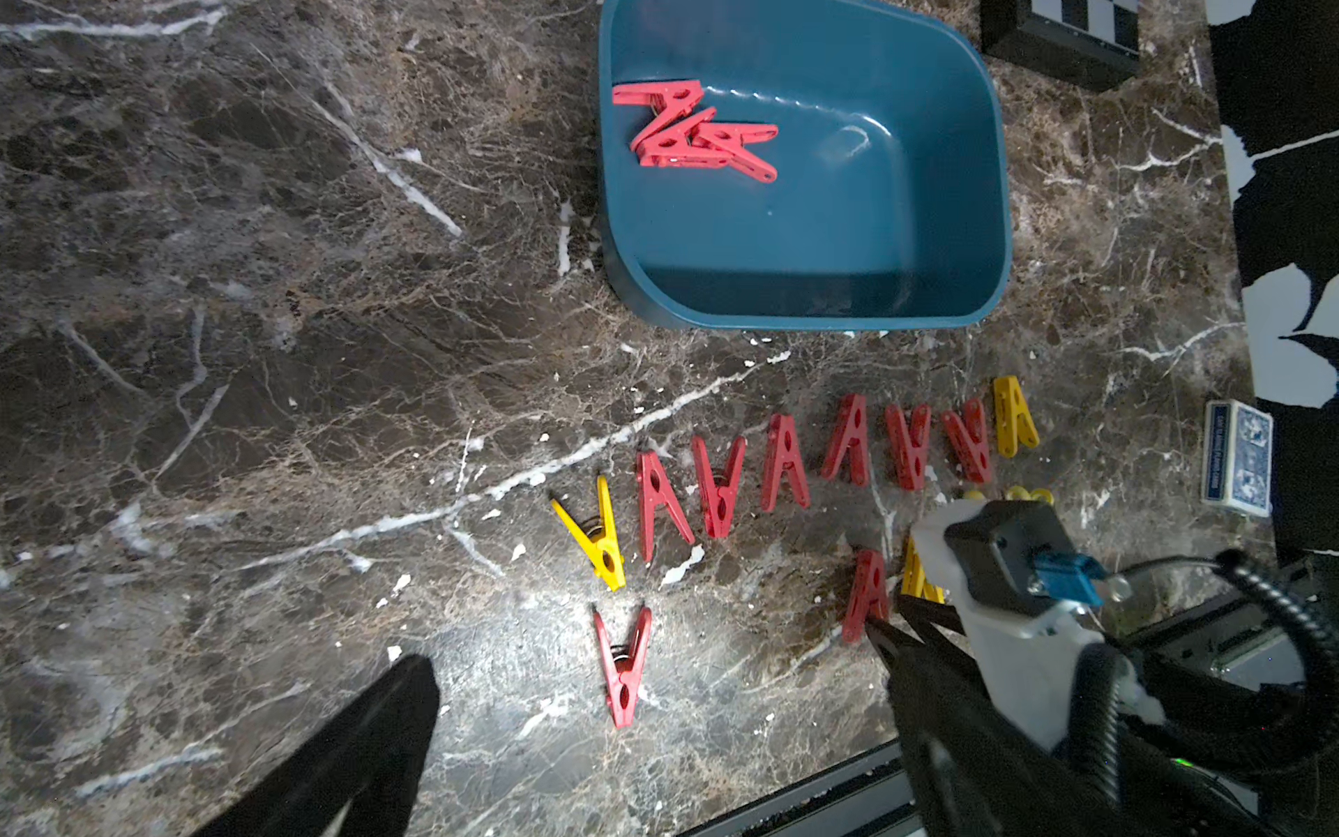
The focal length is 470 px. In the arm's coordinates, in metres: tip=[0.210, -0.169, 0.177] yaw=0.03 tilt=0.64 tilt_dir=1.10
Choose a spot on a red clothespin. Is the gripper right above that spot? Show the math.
Red clothespin: at (718, 489)
Going straight down, the gripper lands at: (555, 533)
Offset right in the picture ≈ 0.090 m
Offset up in the picture ≈ 0.019 m
Picture right, in the arm's axes = (cos(yaw), sin(yaw)) = (cos(0.03), sin(0.03)) = (1.000, 0.030)
Picture up, in the arm's axes = (-sin(yaw), cos(yaw)) = (-0.030, 1.000)
Move = offset right · picture right + offset up · picture up = 0.090 · (1.000, 0.030) + 0.019 · (-0.030, 1.000) = (0.089, 0.022) m
Goal = tip + move = (0.210, -0.169) + (0.089, 0.022) = (0.299, -0.147) m
Length of the move = √(0.089² + 0.022²) = 0.092 m
Lined up (within 0.02 m)? 0.092 ≥ 0.02, so no
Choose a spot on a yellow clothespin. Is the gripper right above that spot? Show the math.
Yellow clothespin: at (602, 550)
Going straight down, the gripper lands at: (555, 533)
Offset right in the picture ≈ 0.022 m
Offset up in the picture ≈ -0.008 m
Picture right, in the arm's axes = (cos(yaw), sin(yaw)) = (cos(0.03), sin(0.03)) = (1.000, 0.030)
Picture up, in the arm's axes = (-sin(yaw), cos(yaw)) = (-0.030, 1.000)
Move = offset right · picture right + offset up · picture up = 0.022 · (1.000, 0.030) + (-0.008) · (-0.030, 1.000) = (0.022, -0.007) m
Goal = tip + move = (0.210, -0.169) + (0.022, -0.007) = (0.232, -0.176) m
Length of the move = √(0.022² + (-0.007)²) = 0.023 m
Lined up (within 0.02 m)? 0.023 ≥ 0.02, so no
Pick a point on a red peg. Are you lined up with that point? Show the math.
Red peg: at (848, 437)
Going straight down, the gripper lands at: (555, 533)
Offset right in the picture ≈ 0.181 m
Offset up in the picture ≈ 0.048 m
Picture right, in the arm's axes = (cos(yaw), sin(yaw)) = (cos(0.03), sin(0.03)) = (1.000, 0.030)
Picture up, in the arm's axes = (-sin(yaw), cos(yaw)) = (-0.030, 1.000)
Move = offset right · picture right + offset up · picture up = 0.181 · (1.000, 0.030) + 0.048 · (-0.030, 1.000) = (0.180, 0.053) m
Goal = tip + move = (0.210, -0.169) + (0.180, 0.053) = (0.390, -0.116) m
Length of the move = √(0.180² + 0.053²) = 0.188 m
Lined up (within 0.02 m)? 0.188 ≥ 0.02, so no
